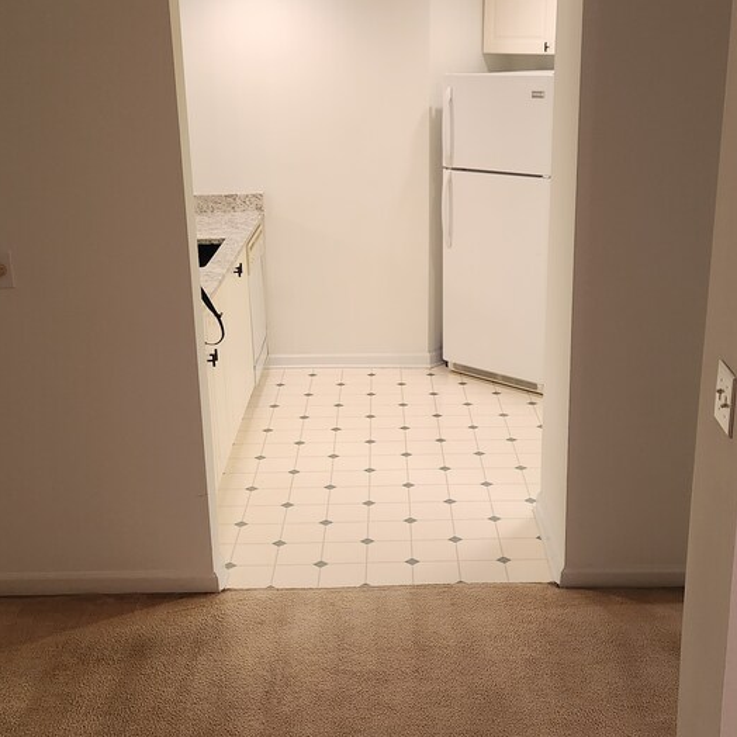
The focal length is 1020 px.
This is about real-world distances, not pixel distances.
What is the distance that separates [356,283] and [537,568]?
2.81m

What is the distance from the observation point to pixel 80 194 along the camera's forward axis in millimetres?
3146

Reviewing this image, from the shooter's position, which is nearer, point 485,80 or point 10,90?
point 10,90

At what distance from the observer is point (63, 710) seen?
114 inches

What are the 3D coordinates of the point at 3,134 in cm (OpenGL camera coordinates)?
(-109, 70, -308)

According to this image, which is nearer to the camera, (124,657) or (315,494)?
(124,657)

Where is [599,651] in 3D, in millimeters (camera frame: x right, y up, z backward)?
(715, -876, -3146)

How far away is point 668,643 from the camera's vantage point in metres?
3.18

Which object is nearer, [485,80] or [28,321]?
[28,321]

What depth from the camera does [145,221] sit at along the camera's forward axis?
3171 millimetres

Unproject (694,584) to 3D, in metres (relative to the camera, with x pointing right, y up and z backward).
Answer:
(0.73, -0.48, -2.28)

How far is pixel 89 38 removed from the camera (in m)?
3.01

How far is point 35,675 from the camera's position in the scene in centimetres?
307

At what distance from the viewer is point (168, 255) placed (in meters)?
3.20

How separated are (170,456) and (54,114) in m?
1.14

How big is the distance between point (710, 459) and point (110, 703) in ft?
6.00

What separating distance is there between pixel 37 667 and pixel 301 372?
3344mm

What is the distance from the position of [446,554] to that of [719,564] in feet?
6.26

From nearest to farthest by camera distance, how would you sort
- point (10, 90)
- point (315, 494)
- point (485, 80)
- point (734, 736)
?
point (734, 736), point (10, 90), point (315, 494), point (485, 80)

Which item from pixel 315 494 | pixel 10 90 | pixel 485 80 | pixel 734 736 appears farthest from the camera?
pixel 485 80

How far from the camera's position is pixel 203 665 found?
3119 millimetres

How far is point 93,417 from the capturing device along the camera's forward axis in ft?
11.0

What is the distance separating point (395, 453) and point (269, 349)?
1.64 m
